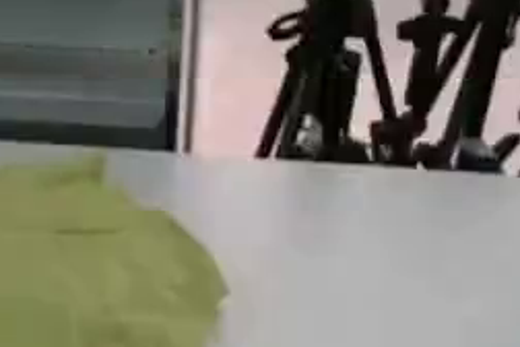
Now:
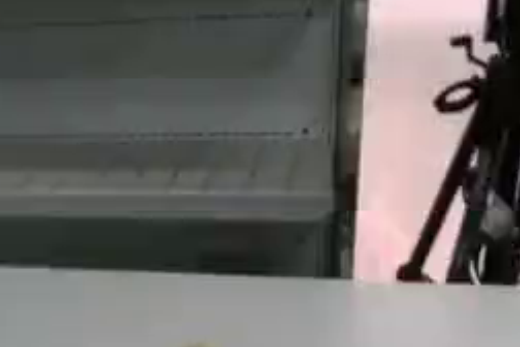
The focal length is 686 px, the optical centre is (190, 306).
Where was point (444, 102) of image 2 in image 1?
[276, 30]
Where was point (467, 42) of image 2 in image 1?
out of view
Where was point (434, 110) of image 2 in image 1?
[267, 37]
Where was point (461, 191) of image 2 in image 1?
[287, 107]
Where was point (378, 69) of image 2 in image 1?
out of view
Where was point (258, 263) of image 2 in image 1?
hidden
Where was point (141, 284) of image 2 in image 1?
out of view
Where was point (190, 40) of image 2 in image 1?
out of view
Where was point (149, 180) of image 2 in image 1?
out of view
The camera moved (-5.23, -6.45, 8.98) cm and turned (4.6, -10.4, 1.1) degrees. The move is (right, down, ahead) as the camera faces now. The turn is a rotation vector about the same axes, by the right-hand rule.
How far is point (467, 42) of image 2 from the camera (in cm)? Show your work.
Match in image 1: out of view, so can't triangulate
Estimated depth ≈ 99.9 cm
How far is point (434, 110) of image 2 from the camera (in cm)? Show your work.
Match in image 1: (267, 37)
Lens distortion: small
Without the rotation = (267, 37) rotated by (-4.6, 10.4, -1.1) degrees = (388, 88)
Shift in x = 388 − 434 = -46 px
Pixels from centre = 388 − 190 = 198 px
Depth = (focal length × move right − pixels from centre × move ahead) / shift = (686 × (-5.23) − 198 × 8.98) / (-46) = (-3587.78 − 1778.04) / (-46) = -5365.82 / (-46) = 116.6 cm
